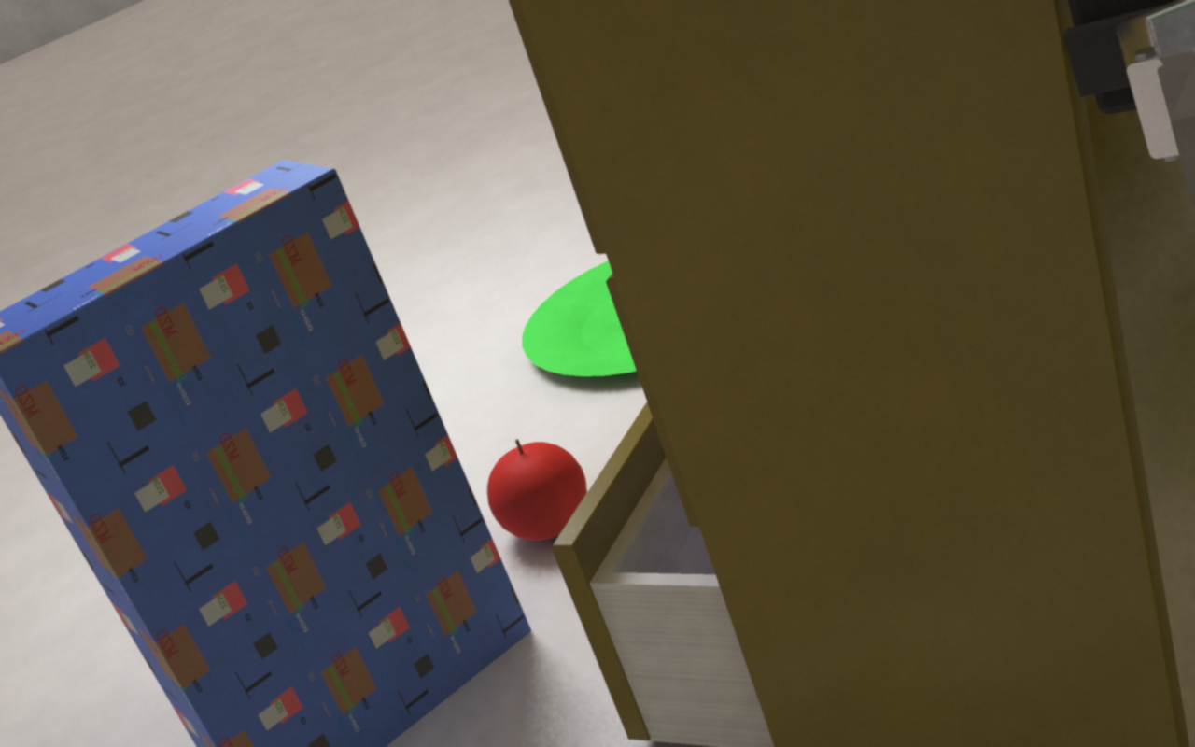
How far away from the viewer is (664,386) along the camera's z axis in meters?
0.582

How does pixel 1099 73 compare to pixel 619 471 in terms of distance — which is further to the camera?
pixel 619 471

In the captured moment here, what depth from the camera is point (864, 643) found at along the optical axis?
616mm

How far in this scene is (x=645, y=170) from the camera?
0.529m

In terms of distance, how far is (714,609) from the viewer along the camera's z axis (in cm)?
66.1

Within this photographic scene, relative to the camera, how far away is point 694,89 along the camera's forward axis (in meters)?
0.503

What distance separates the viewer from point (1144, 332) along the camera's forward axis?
533 millimetres

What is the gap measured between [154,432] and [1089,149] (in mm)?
439

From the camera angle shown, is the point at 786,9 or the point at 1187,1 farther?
the point at 786,9

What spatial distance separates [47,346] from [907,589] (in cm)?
38.8

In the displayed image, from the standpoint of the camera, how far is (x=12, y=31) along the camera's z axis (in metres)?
3.353

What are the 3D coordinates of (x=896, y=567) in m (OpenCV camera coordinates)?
(0.121, 0.078, 0.586)

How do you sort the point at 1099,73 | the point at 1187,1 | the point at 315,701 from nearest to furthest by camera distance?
the point at 1187,1, the point at 1099,73, the point at 315,701

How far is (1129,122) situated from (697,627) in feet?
0.963

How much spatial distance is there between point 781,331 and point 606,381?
0.554 meters

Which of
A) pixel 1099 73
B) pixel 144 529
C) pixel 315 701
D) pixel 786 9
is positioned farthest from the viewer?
pixel 315 701

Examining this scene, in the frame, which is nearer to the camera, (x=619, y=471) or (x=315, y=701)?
(x=619, y=471)

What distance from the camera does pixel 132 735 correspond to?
0.889 m

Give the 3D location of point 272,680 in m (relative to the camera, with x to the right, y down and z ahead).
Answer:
(-0.168, 0.159, 0.750)

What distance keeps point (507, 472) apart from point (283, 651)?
0.207 meters

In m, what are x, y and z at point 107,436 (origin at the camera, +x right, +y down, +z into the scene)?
(-0.226, 0.029, 0.671)

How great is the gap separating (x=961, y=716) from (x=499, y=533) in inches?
16.01

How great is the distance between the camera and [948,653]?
600mm
